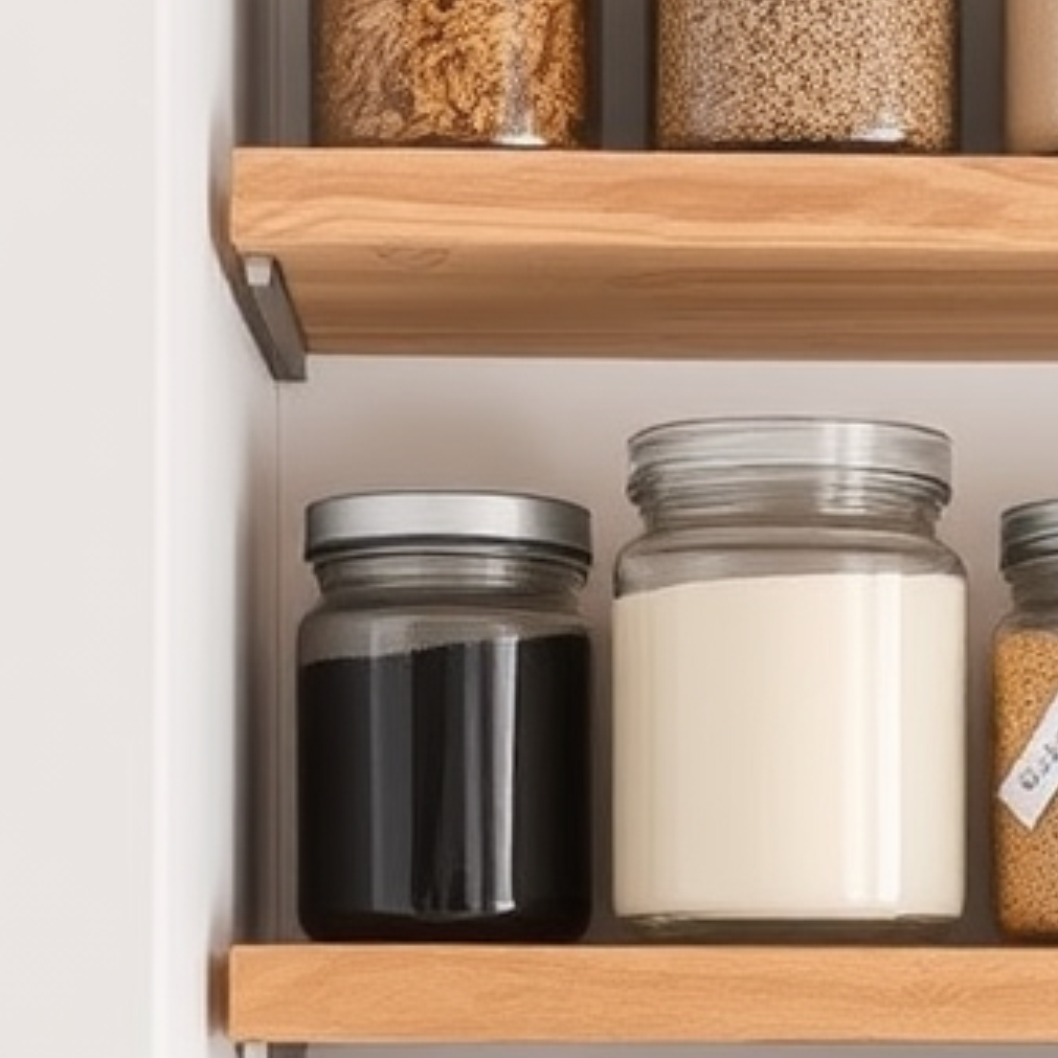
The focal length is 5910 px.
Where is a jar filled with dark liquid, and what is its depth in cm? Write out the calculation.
Pixel: (447, 720)
Endpoints: (441, 940), (447, 491)
Size in the image = sqrt((447 - 441)^2 + (940 - 491)^2) = 449 px
Physical size ≈ 13.7 cm
Depth = focal length * physical size / size in the image = 5910 * 13.7 / 449 = 180.3 cm
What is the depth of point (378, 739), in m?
1.806
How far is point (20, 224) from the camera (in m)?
1.624
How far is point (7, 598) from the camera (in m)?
1.620
